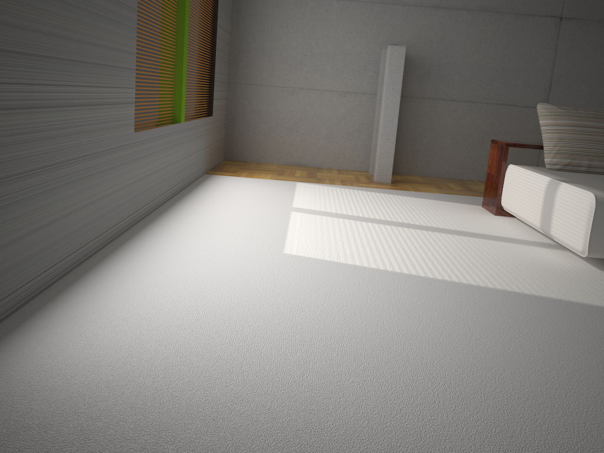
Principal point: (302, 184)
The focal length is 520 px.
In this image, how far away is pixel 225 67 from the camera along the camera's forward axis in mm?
6911

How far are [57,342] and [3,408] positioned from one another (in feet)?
1.39

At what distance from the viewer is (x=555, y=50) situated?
712 cm

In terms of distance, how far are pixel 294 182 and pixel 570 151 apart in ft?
9.37

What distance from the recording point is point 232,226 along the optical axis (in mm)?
3904

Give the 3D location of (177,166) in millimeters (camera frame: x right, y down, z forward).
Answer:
(-1144, -173, 4804)

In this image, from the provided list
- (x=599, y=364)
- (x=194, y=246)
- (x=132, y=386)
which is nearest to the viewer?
(x=132, y=386)

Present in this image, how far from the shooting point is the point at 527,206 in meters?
4.43

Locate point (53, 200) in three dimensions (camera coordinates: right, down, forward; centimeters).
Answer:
(-118, 8, 248)

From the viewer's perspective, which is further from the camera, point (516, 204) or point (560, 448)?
point (516, 204)

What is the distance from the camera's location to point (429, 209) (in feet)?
16.8

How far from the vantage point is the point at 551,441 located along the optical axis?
1646 mm

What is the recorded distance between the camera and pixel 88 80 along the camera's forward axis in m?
2.76

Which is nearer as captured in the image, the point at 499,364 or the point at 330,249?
the point at 499,364

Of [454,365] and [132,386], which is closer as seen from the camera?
[132,386]

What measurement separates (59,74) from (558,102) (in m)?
6.73

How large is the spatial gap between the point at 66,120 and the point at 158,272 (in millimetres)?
916

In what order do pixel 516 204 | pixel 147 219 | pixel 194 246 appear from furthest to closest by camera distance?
1. pixel 516 204
2. pixel 147 219
3. pixel 194 246

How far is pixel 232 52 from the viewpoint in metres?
7.22

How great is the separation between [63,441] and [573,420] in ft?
5.33

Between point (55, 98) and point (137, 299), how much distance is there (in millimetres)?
1010

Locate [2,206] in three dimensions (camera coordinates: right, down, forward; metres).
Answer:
(-1.19, 0.09, 2.07)

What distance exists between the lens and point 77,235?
2.78m
